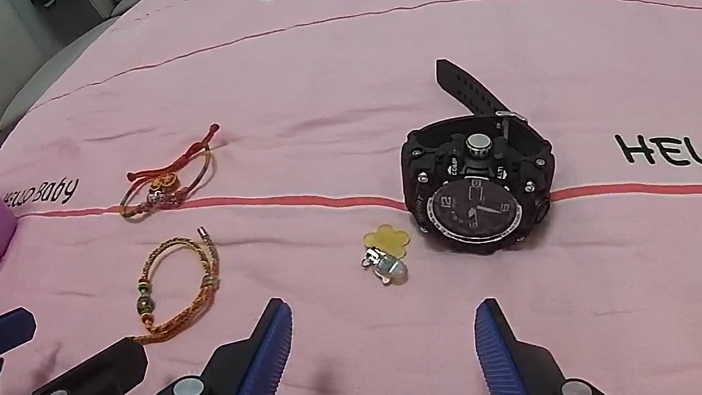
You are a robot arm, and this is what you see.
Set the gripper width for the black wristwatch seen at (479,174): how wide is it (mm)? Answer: 65
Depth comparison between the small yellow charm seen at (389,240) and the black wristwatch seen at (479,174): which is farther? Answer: small yellow charm
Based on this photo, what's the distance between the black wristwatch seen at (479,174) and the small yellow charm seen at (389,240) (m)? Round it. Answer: 0.05
